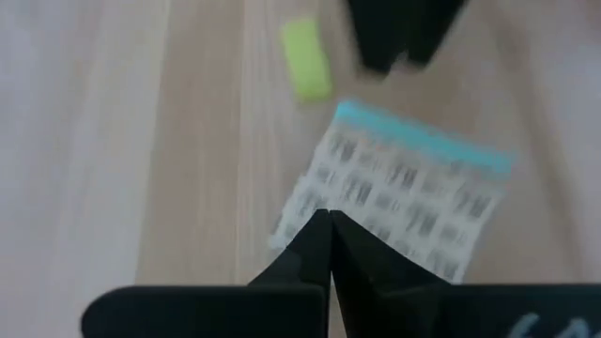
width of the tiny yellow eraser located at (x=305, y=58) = 2.3 cm
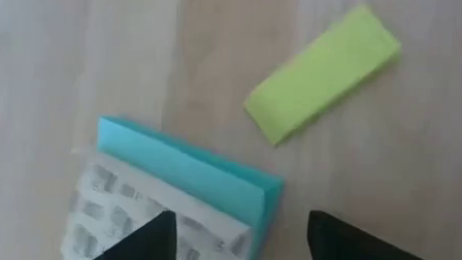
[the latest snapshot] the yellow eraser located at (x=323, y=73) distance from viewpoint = 10.6 cm
